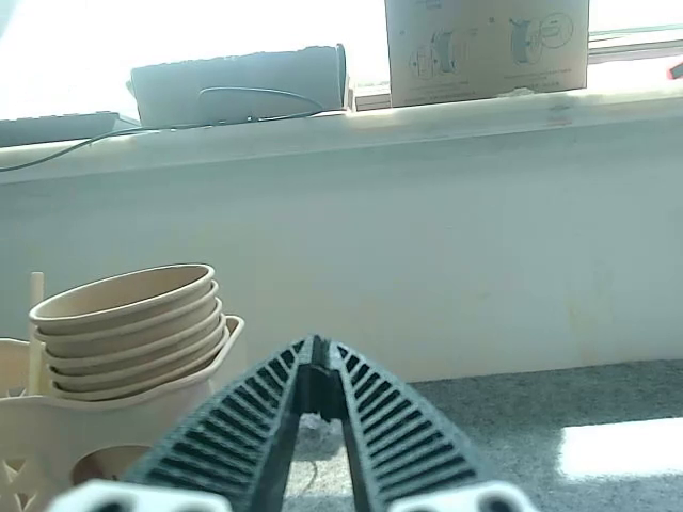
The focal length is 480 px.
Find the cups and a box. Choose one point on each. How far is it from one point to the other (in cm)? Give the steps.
Cups: at (128, 320), depth ~ 18.1 cm
Box: at (486, 48), depth ~ 46.6 cm
Gap across the image ~ 30.9 cm
Depth gap = 46.6 - 18.1 = 28.5 cm
Total distance = sqrt(gap across the image**2 + depth gap**2) = sqrt(30.9**2 + 28.5**2) = 42.0 cm
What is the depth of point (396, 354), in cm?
50.3
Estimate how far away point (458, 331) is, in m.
0.496
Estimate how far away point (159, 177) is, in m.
0.465
